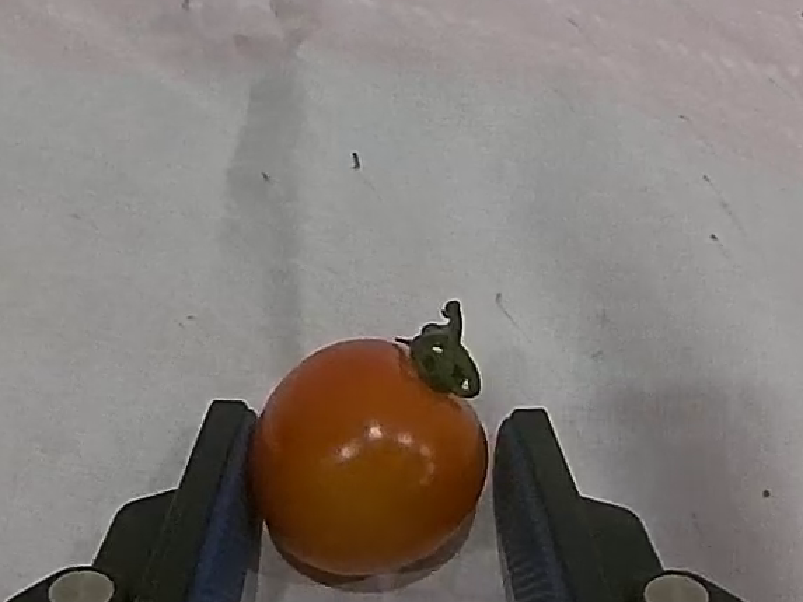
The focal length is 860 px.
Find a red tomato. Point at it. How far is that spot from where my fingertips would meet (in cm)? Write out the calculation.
Where the fingertips would meet: pixel (381, 445), depth ≈ 12.9 cm
Red tomato: pixel (366, 462), depth ≈ 10.2 cm
Forward = object depth - fingertip depth = 10.2 - 12.9 = -2.7 cm
Right of the fingertips ≈ -0.2 cm
Down from the fingertips ≈ -0.5 cm
Straight-line distance = sqrt(forward^2 + right^2 + down^2) = sqrt((-2.7)^2 + (-0.2)^2 + (-0.5)^2) = 2.8 cm
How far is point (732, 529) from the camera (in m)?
0.122
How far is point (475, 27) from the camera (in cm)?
18.3
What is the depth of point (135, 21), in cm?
18.2
